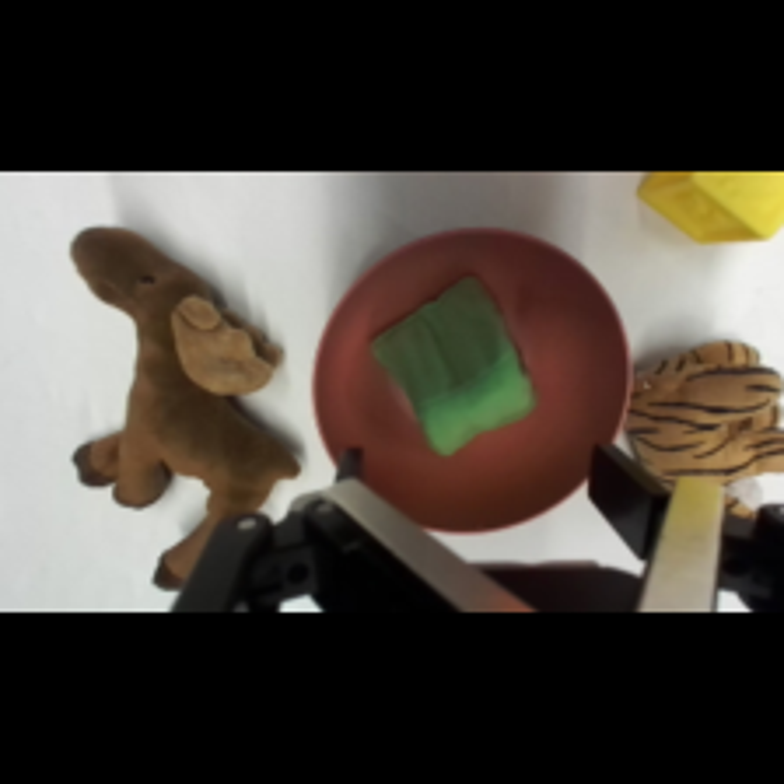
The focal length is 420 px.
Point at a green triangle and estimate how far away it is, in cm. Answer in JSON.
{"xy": [453, 362], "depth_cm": 24.1}
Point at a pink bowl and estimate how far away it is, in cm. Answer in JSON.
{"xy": [579, 334], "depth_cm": 25.0}
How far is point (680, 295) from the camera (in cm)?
27.5
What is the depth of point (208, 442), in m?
0.255
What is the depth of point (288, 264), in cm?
27.2
